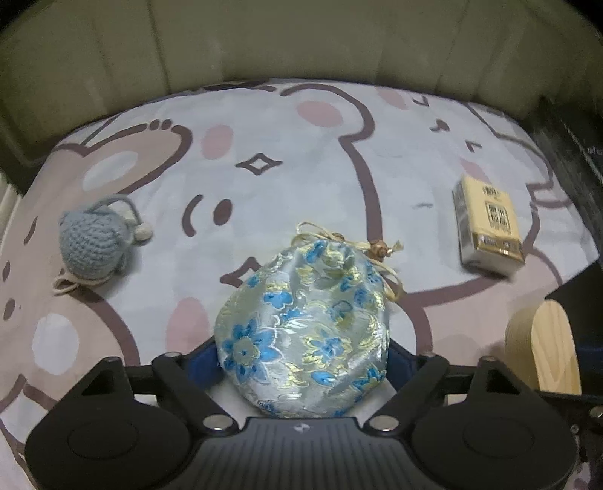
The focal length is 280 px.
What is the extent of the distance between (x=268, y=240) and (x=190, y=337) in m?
0.080

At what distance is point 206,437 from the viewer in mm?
57

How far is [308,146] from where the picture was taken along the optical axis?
226 millimetres

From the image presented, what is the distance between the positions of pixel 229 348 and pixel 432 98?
37.0 cm

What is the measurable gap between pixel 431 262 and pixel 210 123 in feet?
0.767

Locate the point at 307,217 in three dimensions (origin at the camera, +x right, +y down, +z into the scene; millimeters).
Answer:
(5, -40, 194)

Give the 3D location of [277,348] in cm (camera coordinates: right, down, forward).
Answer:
(-1.0, 3.2, 11.9)

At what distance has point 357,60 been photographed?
0.259m

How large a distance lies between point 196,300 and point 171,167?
12.8 cm

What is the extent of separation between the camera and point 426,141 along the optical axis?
0.806 feet

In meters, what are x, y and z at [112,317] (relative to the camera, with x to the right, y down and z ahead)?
(-0.125, 0.028, 0.156)

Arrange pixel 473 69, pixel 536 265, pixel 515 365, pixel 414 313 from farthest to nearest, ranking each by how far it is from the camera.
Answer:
pixel 473 69 > pixel 536 265 > pixel 414 313 > pixel 515 365

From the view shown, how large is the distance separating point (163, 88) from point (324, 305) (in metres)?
0.321

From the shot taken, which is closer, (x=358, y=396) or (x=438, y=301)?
(x=358, y=396)

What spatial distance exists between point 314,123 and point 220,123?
90mm

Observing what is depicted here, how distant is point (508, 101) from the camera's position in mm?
290

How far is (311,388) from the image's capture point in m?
0.114

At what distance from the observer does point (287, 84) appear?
264 mm

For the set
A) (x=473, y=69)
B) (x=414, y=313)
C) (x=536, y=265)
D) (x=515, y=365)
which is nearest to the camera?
(x=515, y=365)

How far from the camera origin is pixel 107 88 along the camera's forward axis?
0.225 meters

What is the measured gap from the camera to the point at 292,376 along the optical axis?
0.378 ft

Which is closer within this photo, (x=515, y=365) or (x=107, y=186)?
(x=515, y=365)
